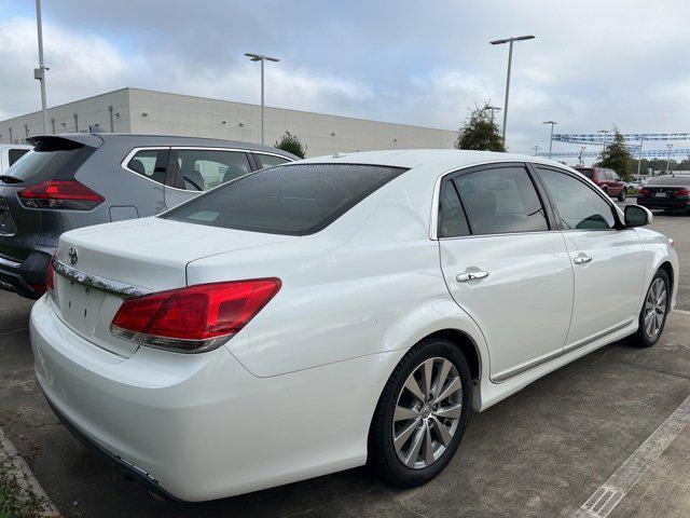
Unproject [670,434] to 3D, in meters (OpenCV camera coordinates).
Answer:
(1.81, 0.98, 3.19)

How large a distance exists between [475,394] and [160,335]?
1.65 metres

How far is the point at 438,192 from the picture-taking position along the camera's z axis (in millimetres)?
2781

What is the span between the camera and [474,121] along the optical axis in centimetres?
2642

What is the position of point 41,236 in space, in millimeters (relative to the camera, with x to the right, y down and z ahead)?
(-2194, -160, 4141)

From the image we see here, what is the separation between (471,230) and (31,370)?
319 cm

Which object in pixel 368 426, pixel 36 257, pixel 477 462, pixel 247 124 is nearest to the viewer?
pixel 368 426

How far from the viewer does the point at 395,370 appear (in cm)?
238

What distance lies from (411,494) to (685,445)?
1.58m

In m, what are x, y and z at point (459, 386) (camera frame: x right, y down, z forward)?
(0.55, 0.61, 2.74)

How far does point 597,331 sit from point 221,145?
362cm

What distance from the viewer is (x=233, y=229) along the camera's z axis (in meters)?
2.53

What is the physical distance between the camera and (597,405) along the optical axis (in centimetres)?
360

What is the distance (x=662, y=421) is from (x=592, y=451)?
66 centimetres

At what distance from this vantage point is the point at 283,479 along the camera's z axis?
2.11 m

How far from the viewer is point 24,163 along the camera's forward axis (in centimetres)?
472

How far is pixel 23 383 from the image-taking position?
380 cm

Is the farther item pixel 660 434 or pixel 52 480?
pixel 660 434

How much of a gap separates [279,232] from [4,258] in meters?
3.04

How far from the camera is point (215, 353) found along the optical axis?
6.26 ft

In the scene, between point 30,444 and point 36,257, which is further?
point 36,257

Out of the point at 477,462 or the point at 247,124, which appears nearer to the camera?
the point at 477,462

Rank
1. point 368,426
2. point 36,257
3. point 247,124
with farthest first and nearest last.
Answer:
point 247,124 > point 36,257 > point 368,426
